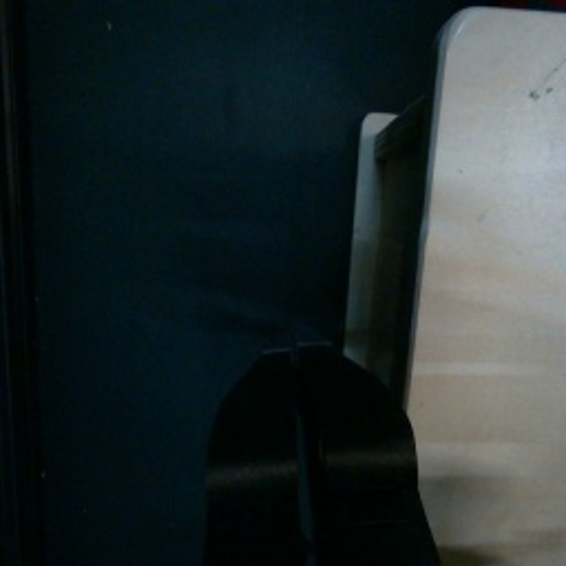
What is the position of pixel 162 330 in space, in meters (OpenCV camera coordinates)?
(-0.077, 0.022, 0.219)

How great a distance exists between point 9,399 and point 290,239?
197 millimetres

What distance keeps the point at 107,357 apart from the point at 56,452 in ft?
0.210

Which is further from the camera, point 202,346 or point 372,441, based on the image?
point 202,346

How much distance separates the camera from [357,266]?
209 mm

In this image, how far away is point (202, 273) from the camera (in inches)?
8.44

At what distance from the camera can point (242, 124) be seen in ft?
0.669

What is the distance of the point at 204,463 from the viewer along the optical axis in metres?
0.070

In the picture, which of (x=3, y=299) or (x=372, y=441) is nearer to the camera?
(x=372, y=441)

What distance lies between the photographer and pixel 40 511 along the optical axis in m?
0.235

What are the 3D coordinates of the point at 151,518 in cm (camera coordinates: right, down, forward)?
(-9.1, 12.1, 23.6)

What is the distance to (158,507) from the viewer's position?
0.235 metres

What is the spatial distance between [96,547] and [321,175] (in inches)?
9.62

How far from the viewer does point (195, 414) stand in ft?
0.741

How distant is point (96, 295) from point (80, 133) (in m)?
0.074

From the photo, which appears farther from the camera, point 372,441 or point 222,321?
point 222,321

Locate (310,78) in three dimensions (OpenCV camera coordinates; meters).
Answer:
(0.016, -0.090, 0.200)

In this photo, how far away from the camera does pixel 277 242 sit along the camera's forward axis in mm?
212

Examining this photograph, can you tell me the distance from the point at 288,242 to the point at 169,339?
89 millimetres

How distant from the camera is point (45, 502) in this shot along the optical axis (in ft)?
0.770

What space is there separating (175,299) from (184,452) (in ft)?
0.254
